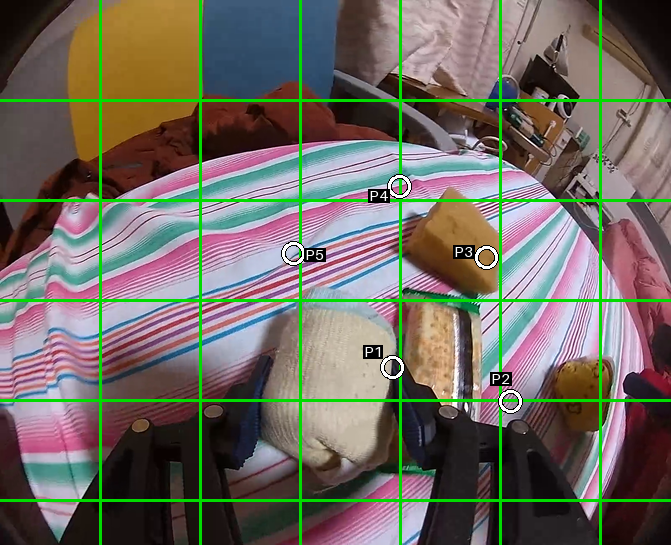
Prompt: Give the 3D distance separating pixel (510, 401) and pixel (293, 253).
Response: About 17.7 cm

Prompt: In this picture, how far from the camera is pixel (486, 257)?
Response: About 16.1 cm

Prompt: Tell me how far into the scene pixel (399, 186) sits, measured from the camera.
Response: About 21.8 cm

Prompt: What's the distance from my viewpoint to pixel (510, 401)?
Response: About 13.2 cm

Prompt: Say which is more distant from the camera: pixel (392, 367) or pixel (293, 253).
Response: Pixel (293, 253)

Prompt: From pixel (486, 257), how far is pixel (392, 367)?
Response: About 11.9 cm

